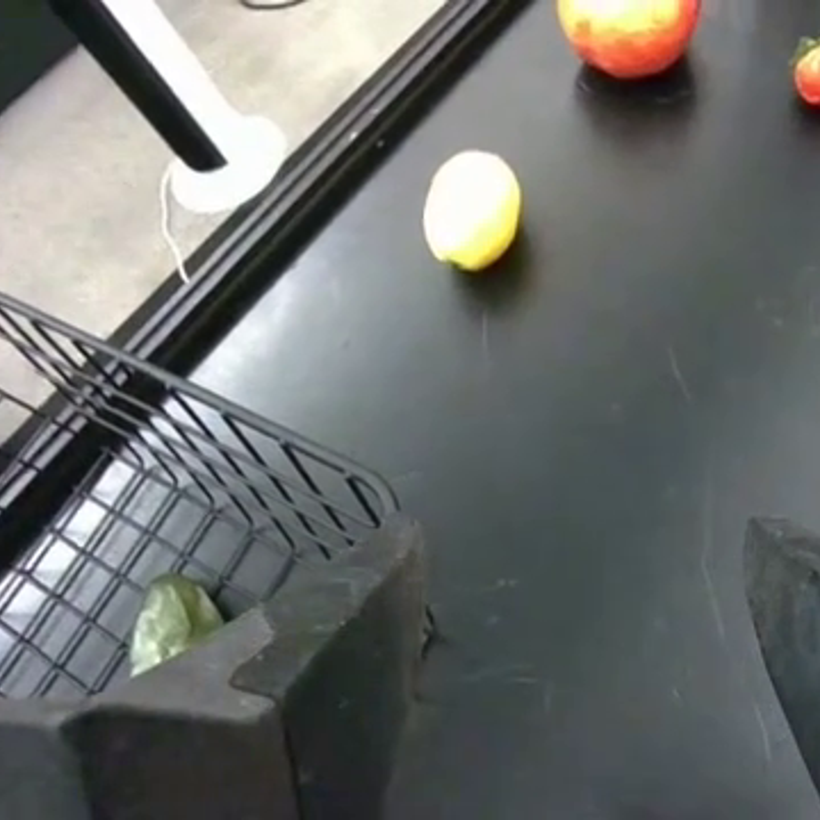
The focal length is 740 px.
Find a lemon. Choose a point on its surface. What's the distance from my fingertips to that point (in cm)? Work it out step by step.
Where the fingertips would meet: pixel (589, 545), depth ~ 11.0 cm
Lemon: pixel (472, 206), depth ~ 37.9 cm
Ahead = object depth - fingertip depth = 37.9 - 11.0 = 26.9 cm
Right of the fingertips ~ -3.5 cm
Down from the fingertips ~ -12.7 cm
Straight-line distance = sqrt(ahead**2 + right**2 + down**2) = sqrt(26.9**2 + (-3.5)**2 + (-12.7)**2) = 30.0 cm
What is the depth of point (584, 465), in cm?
34.4
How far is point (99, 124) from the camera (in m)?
2.022
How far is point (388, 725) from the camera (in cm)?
8.6
